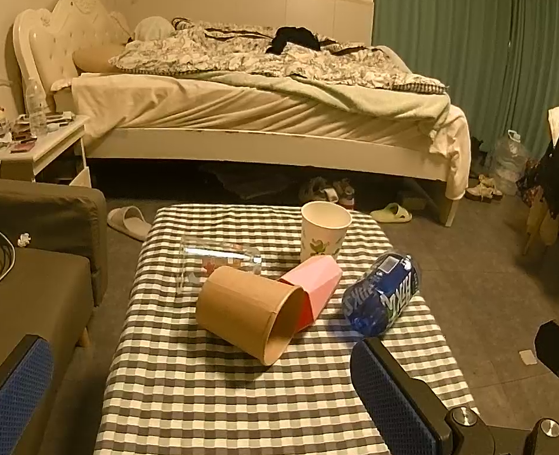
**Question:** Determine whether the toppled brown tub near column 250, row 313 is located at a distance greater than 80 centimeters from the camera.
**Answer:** no

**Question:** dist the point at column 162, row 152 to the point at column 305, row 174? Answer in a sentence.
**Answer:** The direct distance between the point at column 162, row 152 and the point at column 305, row 174 works out to 75.0 centimeters.

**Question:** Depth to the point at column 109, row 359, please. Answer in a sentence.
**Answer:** The estimated depth of the point at column 109, row 359 from the camera is 86.7 centimeters.

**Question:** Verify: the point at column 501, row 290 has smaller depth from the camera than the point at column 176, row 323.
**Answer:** no

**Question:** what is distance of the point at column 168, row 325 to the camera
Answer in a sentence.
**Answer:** Measured from the camera, the point at column 168, row 325 is 38.2 centimeters away.

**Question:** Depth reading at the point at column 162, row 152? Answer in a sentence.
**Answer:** The distance from the camera to the point at column 162, row 152 is 146.0 centimeters.

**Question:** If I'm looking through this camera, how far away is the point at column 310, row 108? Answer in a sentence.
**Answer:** The depth of the point at column 310, row 108 is 146.4 centimeters.

